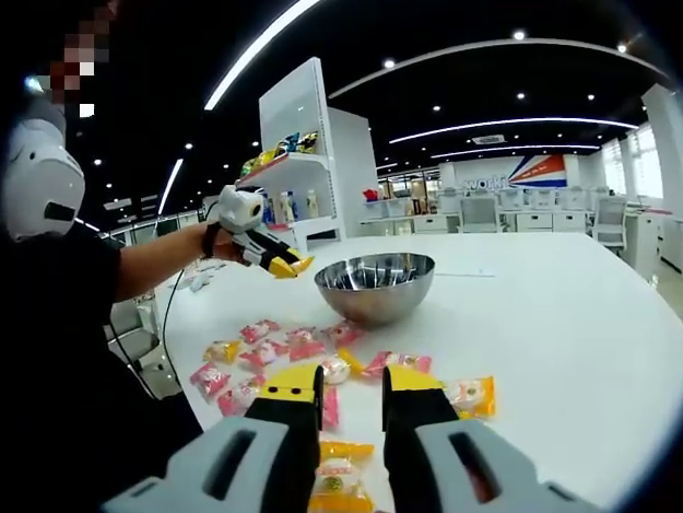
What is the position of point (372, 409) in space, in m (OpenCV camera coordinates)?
(0.029, 0.153, 0.193)

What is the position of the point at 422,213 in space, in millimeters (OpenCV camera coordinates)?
(960, -510, 2605)

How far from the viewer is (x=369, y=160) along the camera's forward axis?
3632mm

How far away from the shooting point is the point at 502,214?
1.91 metres

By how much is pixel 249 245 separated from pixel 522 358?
1.452 ft

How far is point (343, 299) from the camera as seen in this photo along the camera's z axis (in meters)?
0.31

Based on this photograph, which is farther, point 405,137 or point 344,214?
point 405,137

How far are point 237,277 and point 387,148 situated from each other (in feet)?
18.27

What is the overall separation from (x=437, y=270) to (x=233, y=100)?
3.51m

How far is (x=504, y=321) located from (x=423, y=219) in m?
2.36

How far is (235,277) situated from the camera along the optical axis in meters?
0.91

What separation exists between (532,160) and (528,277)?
7580mm

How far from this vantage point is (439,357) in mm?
250

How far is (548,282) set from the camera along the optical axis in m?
0.34

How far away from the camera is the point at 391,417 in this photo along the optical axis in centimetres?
6.7

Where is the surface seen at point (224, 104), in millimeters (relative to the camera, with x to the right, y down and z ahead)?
(-1759, -2234, 2545)

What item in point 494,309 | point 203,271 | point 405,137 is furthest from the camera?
point 405,137

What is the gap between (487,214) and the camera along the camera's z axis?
6.418 feet

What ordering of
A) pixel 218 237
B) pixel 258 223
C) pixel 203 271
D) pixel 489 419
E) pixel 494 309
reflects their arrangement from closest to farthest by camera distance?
pixel 489 419, pixel 494 309, pixel 218 237, pixel 258 223, pixel 203 271

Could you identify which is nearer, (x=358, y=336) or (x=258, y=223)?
(x=358, y=336)

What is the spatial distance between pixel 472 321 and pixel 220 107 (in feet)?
12.63

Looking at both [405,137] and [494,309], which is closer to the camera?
[494,309]

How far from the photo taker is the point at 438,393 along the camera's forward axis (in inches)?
2.97
